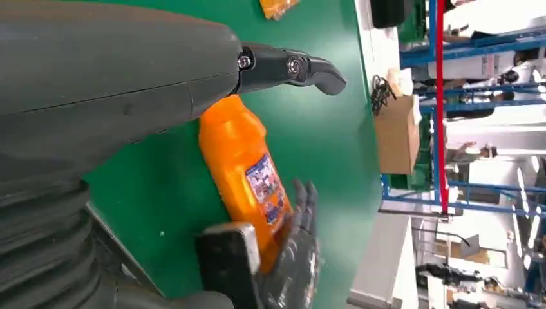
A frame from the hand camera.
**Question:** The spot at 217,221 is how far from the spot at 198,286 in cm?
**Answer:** I get 8.2 cm.

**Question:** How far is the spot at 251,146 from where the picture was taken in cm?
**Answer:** Approximately 33.9 cm.

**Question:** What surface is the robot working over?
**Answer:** A green tabletop.

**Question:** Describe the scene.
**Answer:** A dark robot arm and a dark robotic hand are at a green surface, with an orange labelled bottle between them. The view is turned sideways, and a cardboard box sits near the far edge. Blue shelving and a cluttered indoor workspace are in the background.

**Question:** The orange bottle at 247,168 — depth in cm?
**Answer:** 33.5 cm.

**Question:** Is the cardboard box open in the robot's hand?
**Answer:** No, the cardboard box isn't in the robot's hand.

